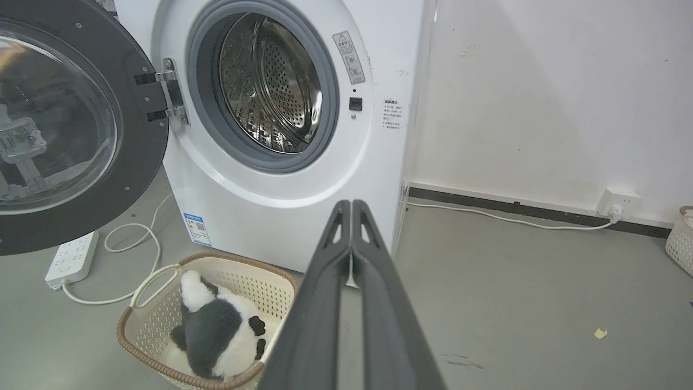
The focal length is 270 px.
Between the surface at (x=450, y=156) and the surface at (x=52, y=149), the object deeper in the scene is the surface at (x=450, y=156).
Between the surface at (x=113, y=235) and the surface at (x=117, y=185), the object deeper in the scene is the surface at (x=113, y=235).
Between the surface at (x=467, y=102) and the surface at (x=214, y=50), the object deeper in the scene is the surface at (x=467, y=102).
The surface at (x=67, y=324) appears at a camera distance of 60 cm.
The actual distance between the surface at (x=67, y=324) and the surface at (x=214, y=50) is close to 74 cm.
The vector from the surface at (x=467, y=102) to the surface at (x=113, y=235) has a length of 127 cm.
